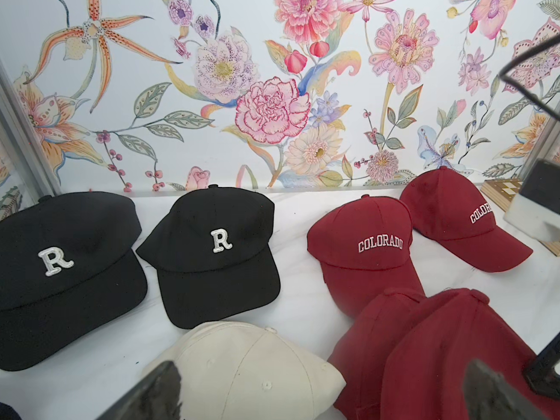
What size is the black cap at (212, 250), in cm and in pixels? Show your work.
True size ≈ 19.2 cm
Opposite edges: (193, 191), (233, 314)
Apparent size = sqrt((233 - 193)^2 + (314 - 191)^2) = 129 px
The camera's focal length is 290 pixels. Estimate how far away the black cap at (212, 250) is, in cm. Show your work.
Depth = focal length * true size / apparent size = 290 * 19.2 / 129 = 43.2 cm
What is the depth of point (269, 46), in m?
0.54
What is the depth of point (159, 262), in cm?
43.7
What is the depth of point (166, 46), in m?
0.50
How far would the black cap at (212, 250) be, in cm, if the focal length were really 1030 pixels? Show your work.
Depth = focal length * true size / apparent size = 1030 * 19.2 / 129 = 153.3 cm
